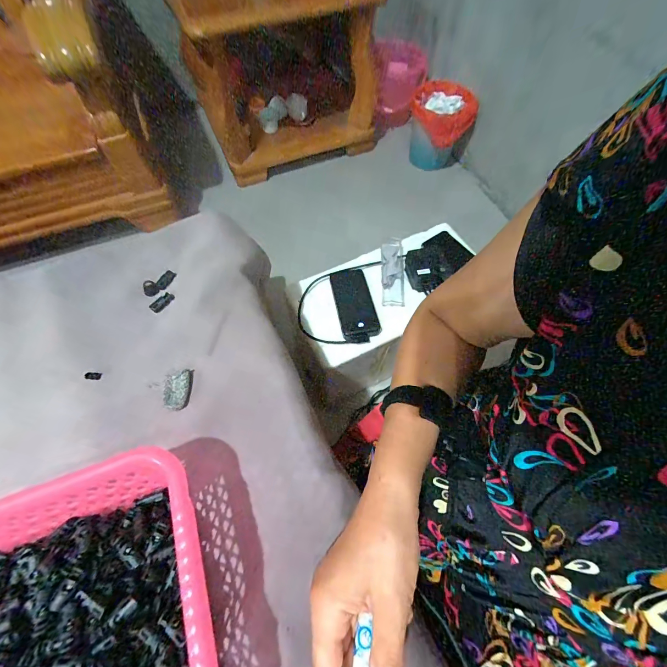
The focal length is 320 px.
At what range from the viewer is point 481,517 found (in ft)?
1.010

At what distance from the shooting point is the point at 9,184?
36.54 inches

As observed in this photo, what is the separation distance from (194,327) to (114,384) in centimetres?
10.6

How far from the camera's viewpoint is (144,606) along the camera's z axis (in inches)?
9.12

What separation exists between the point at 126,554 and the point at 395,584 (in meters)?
0.211

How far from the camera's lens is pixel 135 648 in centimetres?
21.5

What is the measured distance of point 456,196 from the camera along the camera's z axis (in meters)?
1.535

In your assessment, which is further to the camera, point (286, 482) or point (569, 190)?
point (286, 482)

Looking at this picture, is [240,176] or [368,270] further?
[240,176]

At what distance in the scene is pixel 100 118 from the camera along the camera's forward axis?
2.852 ft

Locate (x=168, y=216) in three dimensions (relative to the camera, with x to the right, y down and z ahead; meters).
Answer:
(-0.609, -0.431, 1.172)

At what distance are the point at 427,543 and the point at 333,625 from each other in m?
0.209

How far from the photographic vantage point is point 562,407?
0.649ft

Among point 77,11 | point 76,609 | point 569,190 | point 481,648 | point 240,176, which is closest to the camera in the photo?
point 569,190

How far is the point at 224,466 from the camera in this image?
315mm

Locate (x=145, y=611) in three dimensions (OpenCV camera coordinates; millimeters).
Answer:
(-136, 201, 230)

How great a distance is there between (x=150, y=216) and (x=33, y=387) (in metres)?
0.987

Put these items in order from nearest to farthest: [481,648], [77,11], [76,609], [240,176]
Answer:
[76,609]
[481,648]
[77,11]
[240,176]

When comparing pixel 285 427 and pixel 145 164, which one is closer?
pixel 285 427

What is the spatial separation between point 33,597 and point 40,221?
120.3 cm

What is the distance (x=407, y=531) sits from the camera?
22.2cm

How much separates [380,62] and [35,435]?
5.238 feet

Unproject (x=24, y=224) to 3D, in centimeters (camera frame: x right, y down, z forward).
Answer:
(-98.3, -34.8, 101.3)
